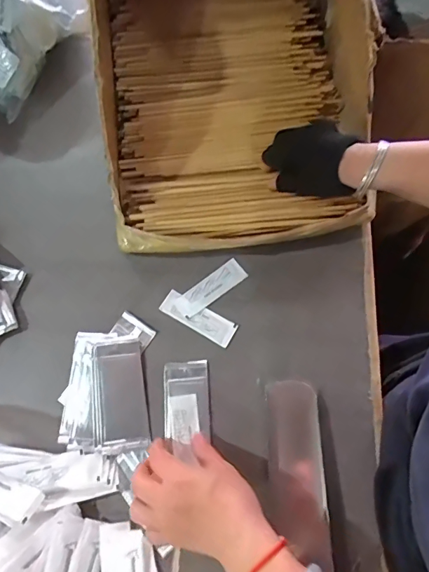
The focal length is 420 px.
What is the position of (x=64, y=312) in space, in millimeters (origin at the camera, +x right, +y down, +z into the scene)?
(-183, 33, 514)

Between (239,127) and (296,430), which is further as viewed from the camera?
(239,127)

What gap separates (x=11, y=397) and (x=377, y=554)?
416 mm

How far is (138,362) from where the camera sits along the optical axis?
482 mm

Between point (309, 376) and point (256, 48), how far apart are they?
430 millimetres

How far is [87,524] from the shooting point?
0.418 m

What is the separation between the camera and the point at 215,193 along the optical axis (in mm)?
535

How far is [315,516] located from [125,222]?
14.87 inches

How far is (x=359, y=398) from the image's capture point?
1.511 feet

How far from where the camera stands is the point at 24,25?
0.581m

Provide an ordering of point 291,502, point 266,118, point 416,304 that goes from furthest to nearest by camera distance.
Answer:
point 416,304 → point 266,118 → point 291,502

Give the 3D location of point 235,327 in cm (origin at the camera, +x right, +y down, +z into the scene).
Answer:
(2.4, 4.8, 49.3)

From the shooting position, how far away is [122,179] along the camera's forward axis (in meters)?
0.553

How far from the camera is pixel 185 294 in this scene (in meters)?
0.514

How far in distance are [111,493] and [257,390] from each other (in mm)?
185

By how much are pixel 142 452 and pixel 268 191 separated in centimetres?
33.3

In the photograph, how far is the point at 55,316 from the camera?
514 mm

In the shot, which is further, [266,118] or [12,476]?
[266,118]

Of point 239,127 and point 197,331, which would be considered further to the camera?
point 239,127

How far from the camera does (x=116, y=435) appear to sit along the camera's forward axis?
1.480 feet

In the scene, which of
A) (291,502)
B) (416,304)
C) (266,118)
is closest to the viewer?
(291,502)

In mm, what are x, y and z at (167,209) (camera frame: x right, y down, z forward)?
(-58, -93, 518)

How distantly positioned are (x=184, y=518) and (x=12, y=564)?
0.551 ft
